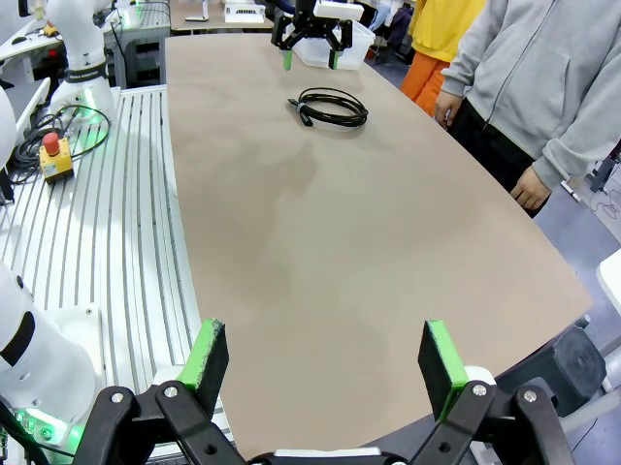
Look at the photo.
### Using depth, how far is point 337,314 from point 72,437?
388 millimetres

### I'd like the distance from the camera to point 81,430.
343 millimetres

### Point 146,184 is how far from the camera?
682 millimetres

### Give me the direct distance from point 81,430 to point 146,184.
504 millimetres

